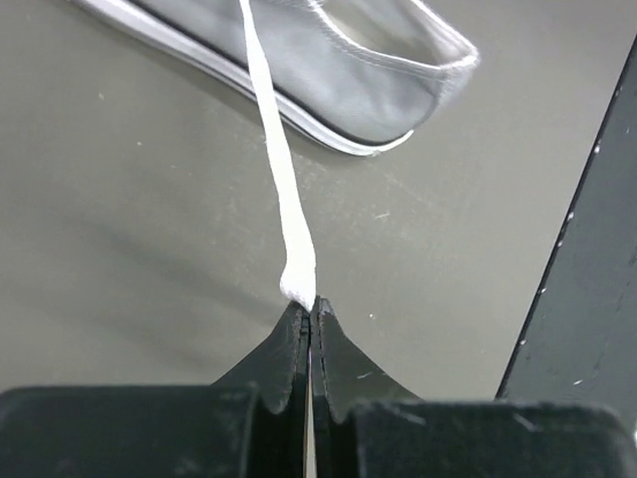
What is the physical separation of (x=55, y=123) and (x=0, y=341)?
4.01 inches

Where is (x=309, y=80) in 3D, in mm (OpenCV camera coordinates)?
(-4, -74, 212)

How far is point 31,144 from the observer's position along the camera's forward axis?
0.663 feet

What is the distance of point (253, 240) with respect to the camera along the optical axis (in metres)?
0.235

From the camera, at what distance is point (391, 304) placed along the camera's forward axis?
0.261 m

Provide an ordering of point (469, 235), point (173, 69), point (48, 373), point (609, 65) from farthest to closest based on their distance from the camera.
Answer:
point (609, 65) → point (469, 235) → point (173, 69) → point (48, 373)

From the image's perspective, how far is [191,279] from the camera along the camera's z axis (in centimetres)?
22.4

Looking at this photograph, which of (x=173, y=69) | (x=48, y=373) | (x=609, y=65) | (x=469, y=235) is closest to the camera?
(x=48, y=373)

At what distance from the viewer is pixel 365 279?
256 millimetres

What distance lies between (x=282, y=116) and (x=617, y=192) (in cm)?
25.1

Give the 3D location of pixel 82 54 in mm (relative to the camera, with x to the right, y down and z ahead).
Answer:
(-112, -87, 211)

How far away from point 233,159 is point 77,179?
7.4cm

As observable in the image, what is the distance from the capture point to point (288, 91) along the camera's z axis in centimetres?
21.4

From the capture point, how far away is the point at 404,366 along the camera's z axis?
26.2cm

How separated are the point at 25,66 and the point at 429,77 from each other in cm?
18.2

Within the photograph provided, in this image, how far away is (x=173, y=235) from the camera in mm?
222

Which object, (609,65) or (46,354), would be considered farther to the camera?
(609,65)

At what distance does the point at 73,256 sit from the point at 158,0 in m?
0.121

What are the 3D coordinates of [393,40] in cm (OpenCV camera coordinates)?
(3.6, -9.6, 22.1)

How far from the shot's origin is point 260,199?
0.780 ft

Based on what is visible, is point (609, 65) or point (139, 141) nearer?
point (139, 141)

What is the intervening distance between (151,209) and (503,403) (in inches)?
8.28
